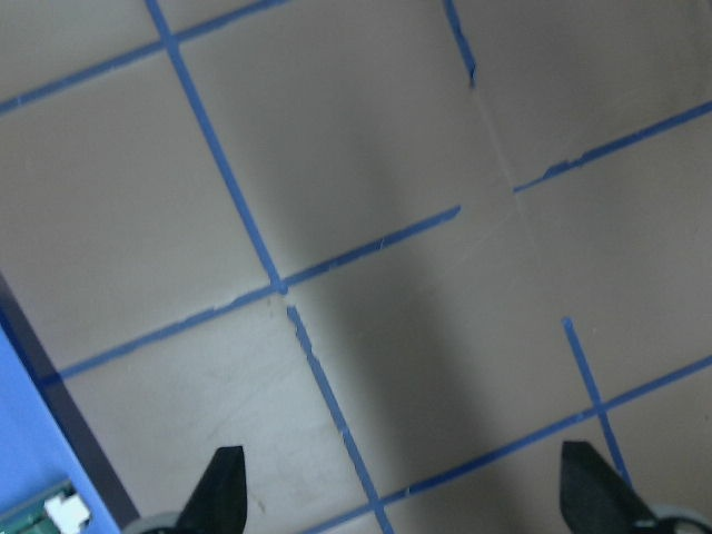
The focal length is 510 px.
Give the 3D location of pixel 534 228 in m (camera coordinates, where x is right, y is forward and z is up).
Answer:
(0.164, 0.488, 0.035)

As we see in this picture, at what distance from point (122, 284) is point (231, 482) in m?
0.384

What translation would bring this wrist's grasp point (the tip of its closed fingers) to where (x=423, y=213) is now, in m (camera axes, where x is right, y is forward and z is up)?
(0.046, 0.318, 0.108)

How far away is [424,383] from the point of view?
498 mm

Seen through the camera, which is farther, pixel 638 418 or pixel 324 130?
pixel 638 418

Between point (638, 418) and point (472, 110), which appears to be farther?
point (638, 418)

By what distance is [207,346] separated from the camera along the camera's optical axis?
479 millimetres

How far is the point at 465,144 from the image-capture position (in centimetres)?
47.4

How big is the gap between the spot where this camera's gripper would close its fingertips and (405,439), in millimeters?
363

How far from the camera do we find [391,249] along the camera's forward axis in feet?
1.576

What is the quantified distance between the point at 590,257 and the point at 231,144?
352 mm

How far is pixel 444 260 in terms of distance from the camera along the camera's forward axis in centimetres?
48.5

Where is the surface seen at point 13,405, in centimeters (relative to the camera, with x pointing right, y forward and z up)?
(-31.8, 46.9, -12.8)

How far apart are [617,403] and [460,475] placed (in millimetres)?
174

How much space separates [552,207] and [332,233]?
0.687ft

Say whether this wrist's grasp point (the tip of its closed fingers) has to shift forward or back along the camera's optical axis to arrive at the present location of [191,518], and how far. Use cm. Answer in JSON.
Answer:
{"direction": "back", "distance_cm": 5.0}

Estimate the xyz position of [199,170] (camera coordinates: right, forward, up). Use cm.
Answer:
(-14.4, 46.0, 8.5)

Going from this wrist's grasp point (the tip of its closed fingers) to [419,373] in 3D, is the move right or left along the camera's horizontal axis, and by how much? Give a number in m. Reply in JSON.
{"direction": "right", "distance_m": 0.045}

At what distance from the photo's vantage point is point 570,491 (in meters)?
0.139

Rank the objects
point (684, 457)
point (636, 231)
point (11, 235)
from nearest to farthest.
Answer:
point (11, 235), point (636, 231), point (684, 457)

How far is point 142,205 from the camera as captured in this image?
46.0cm

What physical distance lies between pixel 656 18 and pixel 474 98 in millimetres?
186

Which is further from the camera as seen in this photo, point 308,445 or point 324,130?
point 308,445

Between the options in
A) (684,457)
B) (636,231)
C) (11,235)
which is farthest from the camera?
(684,457)

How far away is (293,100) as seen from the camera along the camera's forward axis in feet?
1.504

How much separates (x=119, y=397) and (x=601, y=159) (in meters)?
0.503

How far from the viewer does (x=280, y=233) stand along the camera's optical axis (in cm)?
47.2
